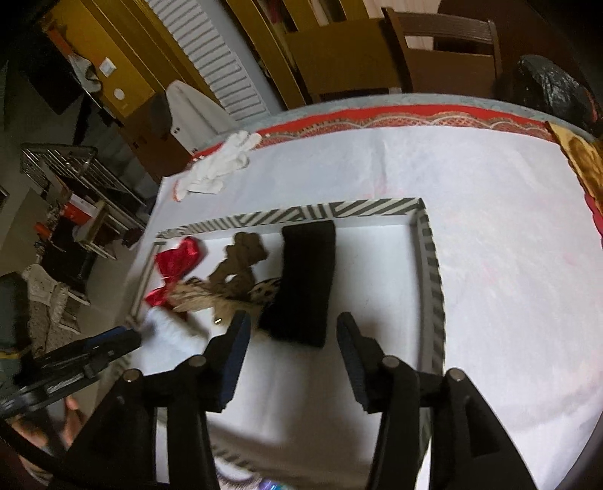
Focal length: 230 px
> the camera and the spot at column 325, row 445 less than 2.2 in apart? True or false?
false
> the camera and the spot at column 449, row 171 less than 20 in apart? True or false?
true
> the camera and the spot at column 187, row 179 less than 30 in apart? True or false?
true
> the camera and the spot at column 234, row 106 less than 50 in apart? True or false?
true
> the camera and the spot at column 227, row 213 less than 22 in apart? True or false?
true
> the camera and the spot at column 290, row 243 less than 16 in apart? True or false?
true
